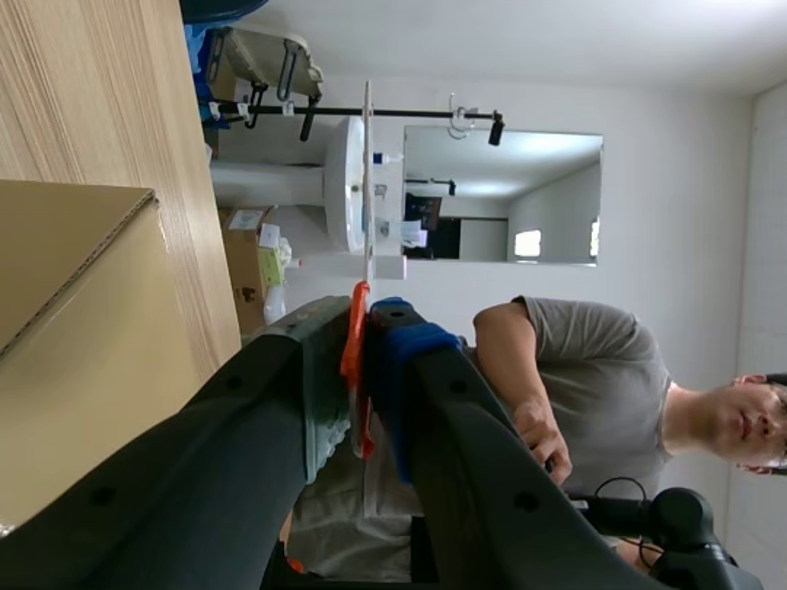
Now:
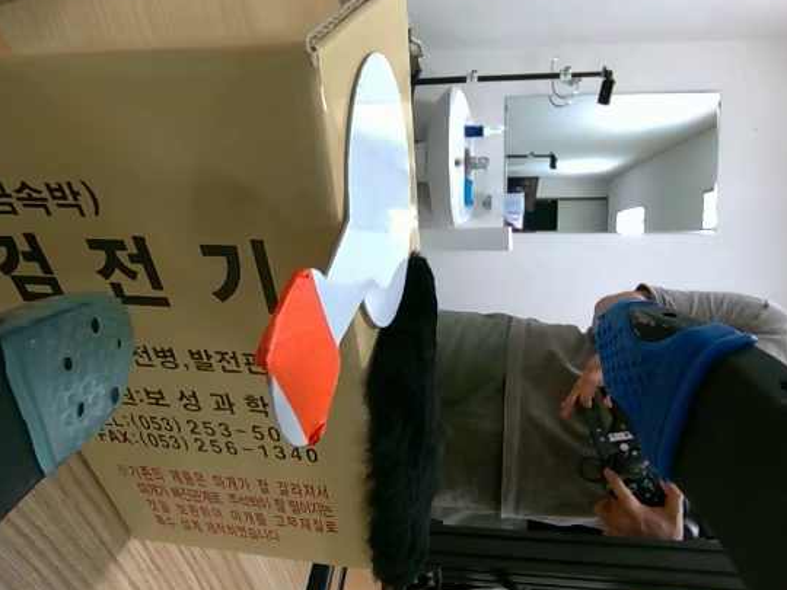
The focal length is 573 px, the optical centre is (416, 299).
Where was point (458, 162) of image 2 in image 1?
[355, 188]
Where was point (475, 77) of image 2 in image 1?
[371, 112]
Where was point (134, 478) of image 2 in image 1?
out of view
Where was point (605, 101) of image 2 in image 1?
[495, 142]
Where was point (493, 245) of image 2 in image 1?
[387, 274]
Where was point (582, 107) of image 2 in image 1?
[479, 139]
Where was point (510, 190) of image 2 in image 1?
[409, 215]
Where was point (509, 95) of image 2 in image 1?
[408, 124]
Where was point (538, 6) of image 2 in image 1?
[436, 43]
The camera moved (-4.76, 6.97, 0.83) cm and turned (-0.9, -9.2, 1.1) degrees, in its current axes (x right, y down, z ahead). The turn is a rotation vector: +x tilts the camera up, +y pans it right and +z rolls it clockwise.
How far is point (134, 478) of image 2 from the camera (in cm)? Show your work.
In image 1: out of view, so can't triangulate
Estimated depth ≈ 19.0 cm
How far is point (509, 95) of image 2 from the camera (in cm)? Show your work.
In image 1: (408, 124)
Lens distortion: small
Without the rotation = (408, 124) rotated by (0.9, 9.2, -1.1) degrees = (497, 112)
Shift in y = 112 − 95 = 17 px
Pixels from centre = 112 − 299 = -187 px
Depth = (focal length × move down − pixels from centre × move ahead) ÷ shift = (573 × 6.97 − (-187) × 0.83) ÷ 17 = (3993.81 − (-155.21)) ÷ 17 = 4149.02 ÷ 17 = 244.1 cm
